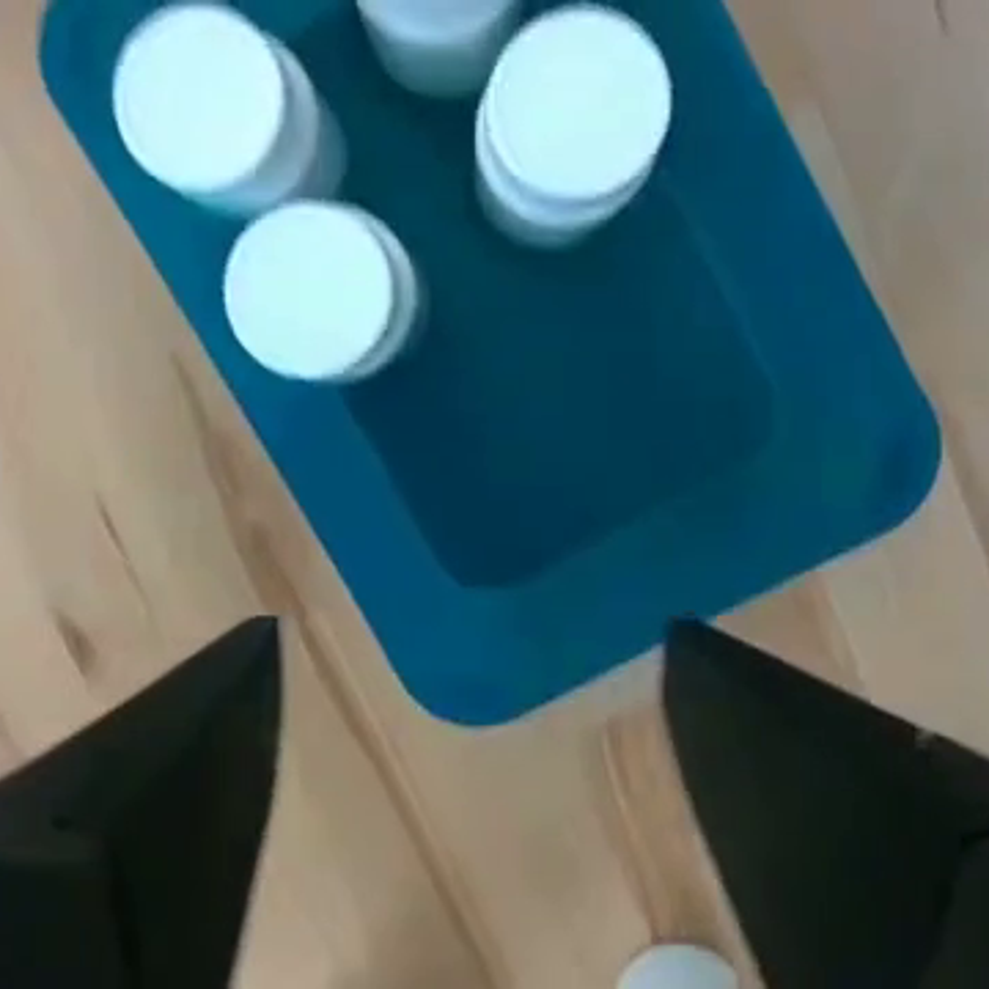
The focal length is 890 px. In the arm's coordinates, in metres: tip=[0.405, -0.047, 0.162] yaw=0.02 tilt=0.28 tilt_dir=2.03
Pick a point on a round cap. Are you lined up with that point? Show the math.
Round cap: pixel (581, 92)
Going straight down, the gripper lands at: (495, 519)
Offset right in the image ≈ 0.017 m
Offset up in the image ≈ 0.092 m
Image right, in the arm's axes = (cos(yaw), sin(yaw)) = (cos(0.02), sin(0.02)) = (1.000, 0.020)
Image up, in the arm's axes = (-sin(yaw), cos(yaw)) = (-0.020, 1.000)
Move = offset right × image right + offset up × image up = 0.017 × (1.000, 0.020) + 0.092 × (-0.020, 1.000) = (0.015, 0.092) m
Goal = tip + move = (0.405, -0.047) + (0.015, 0.092) = (0.420, 0.045) m
Distance to move = √(0.015² + 0.092²) = 0.093 m
Lined up (within 0.02 m)? 0.093 ≥ 0.02, so no
